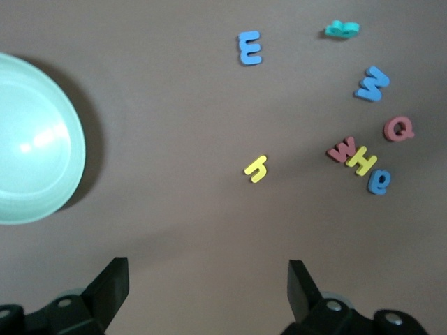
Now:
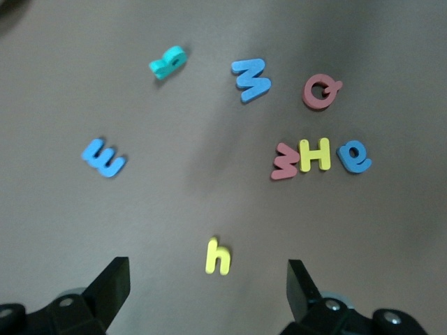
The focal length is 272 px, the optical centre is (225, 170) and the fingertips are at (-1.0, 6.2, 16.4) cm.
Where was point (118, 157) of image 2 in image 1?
[258, 55]
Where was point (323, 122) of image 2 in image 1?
[382, 147]
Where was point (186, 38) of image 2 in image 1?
[364, 24]
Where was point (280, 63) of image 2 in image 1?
[394, 92]
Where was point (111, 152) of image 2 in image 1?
[258, 48]
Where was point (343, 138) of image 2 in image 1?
[383, 166]
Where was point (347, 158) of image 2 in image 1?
[375, 179]
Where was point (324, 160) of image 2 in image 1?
[363, 169]
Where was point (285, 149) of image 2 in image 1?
[351, 142]
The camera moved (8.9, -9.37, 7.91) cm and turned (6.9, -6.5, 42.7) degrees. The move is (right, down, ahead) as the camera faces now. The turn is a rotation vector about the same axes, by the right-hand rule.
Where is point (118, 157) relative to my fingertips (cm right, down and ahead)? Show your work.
In image 1: (258, 55)
Lens distortion: small
Without the rotation = (258, 55) rotated by (-6.9, 6.5, -42.7) degrees = (212, 86)
Disparity in x = 212 - 118 = 94 px
Pixels from centre = 212 - 225 = -13 px
Depth = (focal length · move right - pixels from centre · move ahead) / disparity = (272 · 8.9 - (-13) · 7.91) / 94 = (2420.8 - (-102.83)) / 94 = 2523.63 / 94 = 26.8 cm
Right of the camera = (x - centre x) · depth / focal length = (118 - 225) · 26.8 / 272 = -10.5 cm
Down from the camera = (y - centre y) · depth / focal length = (157 - 170) · 26.8 / 272 = -1.3 cm
From the fingertips = (right, down, depth) - fingertips = (-10.5, -1.3, 26.8) - (-1.0, 6.2, 16.4) = (-9.5, -7.5, 10.4) cm
Between the fingers? no
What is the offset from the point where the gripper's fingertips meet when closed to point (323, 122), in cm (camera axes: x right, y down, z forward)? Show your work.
In image 1: (382, 147)
Lens distortion: small
Without the rotation = (382, 147) rotated by (-6.9, 6.5, -42.7) degrees = (369, 61)
Disparity in y = 61 - 122 = -61 px
Pixels from centre = 61 - 170 = -109 px
Depth = (focal length · move down - pixels from centre · move ahead) / disparity = (272 · (-9.37) - (-109) · 7.91) / (-61) = (-2548.64 - (-862.19)) / (-61) = -1686.45 / (-61) = 27.6 cm
Right of the camera = (x - centre x) · depth / focal length = (323 - 225) · 27.6 / 272 = 9.9 cm
Down from the camera = (y - centre y) · depth / focal length = (122 - 170) · 27.6 / 272 = -4.9 cm
From the fingertips = (right, down, depth) - fingertips = (9.9, -4.9, 27.6) - (-1.0, 6.2, 16.4) = (10.9, -11.1, 11.2) cm
Between the fingers? no
